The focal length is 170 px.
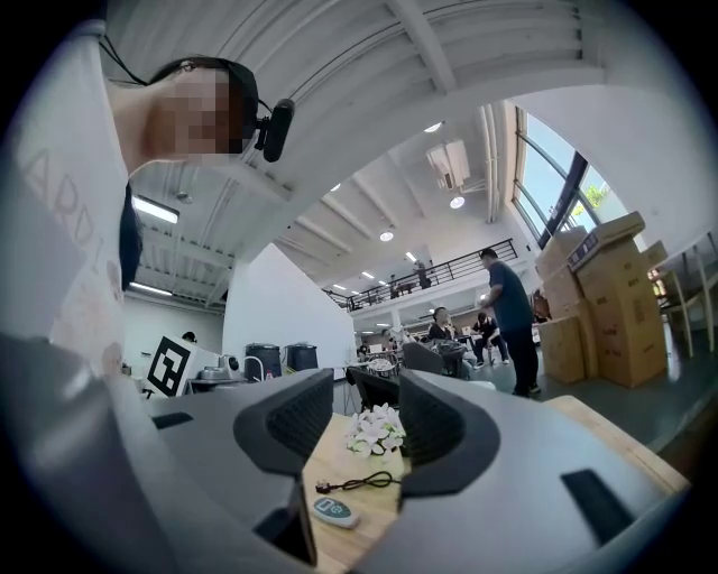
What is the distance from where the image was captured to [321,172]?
1490 millimetres

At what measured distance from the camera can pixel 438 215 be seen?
6.421m

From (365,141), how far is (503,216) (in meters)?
5.828

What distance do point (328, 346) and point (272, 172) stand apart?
159.41 inches

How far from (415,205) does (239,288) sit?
6323mm

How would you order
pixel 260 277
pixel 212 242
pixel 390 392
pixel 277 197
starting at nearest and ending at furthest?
pixel 390 392
pixel 277 197
pixel 212 242
pixel 260 277

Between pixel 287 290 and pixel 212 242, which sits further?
pixel 287 290

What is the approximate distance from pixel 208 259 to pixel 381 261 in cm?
628.7

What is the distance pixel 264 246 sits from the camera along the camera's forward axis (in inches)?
86.78

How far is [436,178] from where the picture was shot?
14.585ft

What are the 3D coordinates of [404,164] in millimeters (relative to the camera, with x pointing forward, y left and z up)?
(4329, -1260, 3634)

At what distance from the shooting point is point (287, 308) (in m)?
3.464

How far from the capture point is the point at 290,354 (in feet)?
9.843

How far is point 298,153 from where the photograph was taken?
4.363 feet

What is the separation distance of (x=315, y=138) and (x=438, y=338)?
2639 millimetres

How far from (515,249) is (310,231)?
743.2cm

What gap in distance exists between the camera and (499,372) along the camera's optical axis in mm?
2215

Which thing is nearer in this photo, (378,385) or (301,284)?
(378,385)

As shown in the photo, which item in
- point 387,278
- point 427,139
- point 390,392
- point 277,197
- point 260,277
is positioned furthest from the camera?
point 387,278

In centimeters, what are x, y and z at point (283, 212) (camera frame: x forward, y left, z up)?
(174.7, 89.9, 84.5)

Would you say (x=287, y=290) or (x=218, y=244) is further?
(x=287, y=290)

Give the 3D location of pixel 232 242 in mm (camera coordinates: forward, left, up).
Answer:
(2284, 2064, 697)

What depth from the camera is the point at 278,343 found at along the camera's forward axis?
2997mm
